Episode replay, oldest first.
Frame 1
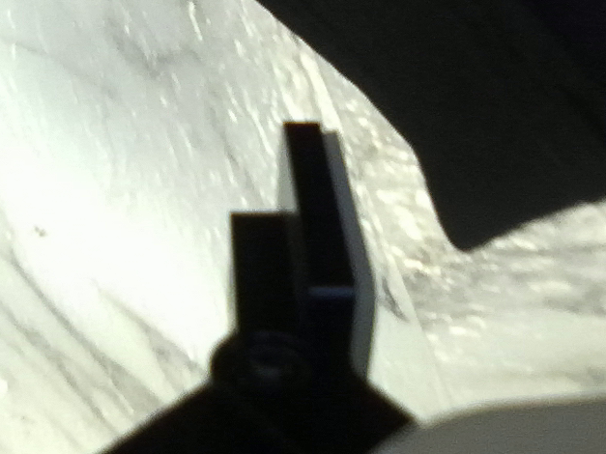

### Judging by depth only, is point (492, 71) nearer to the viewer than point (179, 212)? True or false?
True

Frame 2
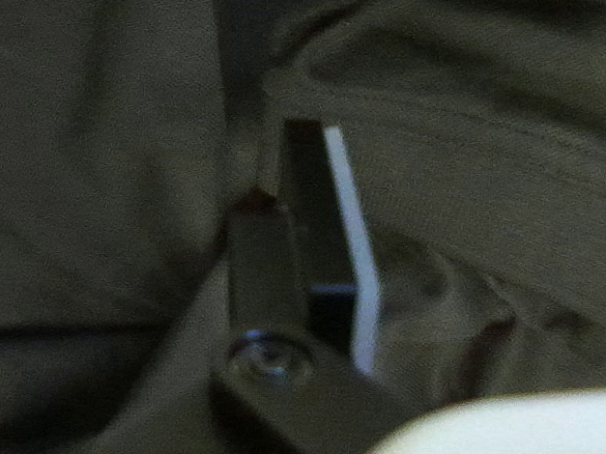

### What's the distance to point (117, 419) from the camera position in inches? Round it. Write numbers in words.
Twelve inches

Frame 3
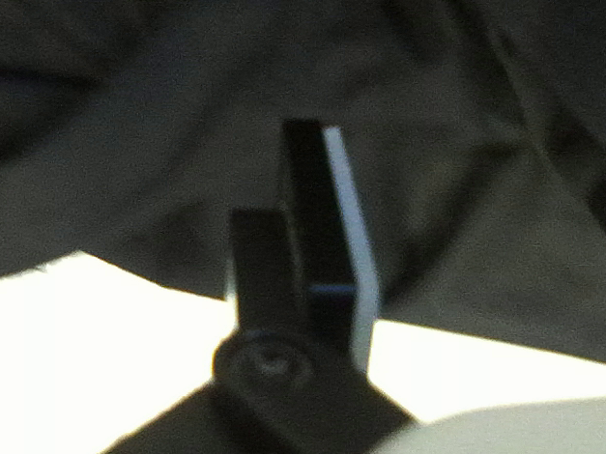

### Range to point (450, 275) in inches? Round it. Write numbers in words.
Nine inches

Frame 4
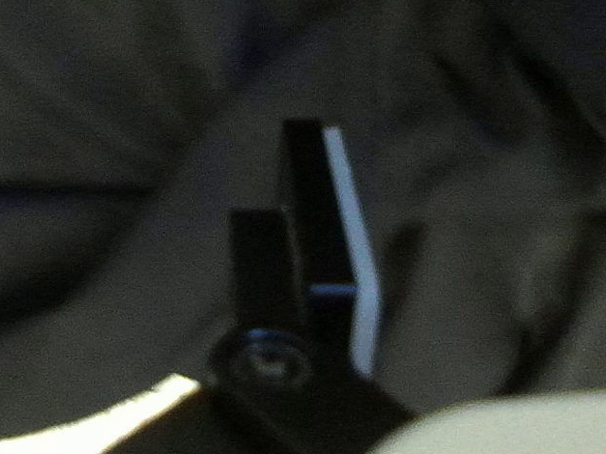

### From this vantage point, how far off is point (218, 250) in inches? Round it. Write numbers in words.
Nine inches

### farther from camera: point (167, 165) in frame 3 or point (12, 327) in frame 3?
Point (12, 327) in frame 3

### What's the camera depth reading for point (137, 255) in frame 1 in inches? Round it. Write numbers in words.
Eleven inches

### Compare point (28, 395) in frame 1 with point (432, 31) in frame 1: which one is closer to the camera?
Point (432, 31) in frame 1

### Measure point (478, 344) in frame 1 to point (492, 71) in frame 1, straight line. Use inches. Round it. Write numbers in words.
Three inches

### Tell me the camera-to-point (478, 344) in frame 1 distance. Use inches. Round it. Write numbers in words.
Ten inches

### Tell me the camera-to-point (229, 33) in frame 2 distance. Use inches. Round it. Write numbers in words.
Eleven inches

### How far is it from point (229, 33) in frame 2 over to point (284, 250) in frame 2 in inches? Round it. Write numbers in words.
Six inches

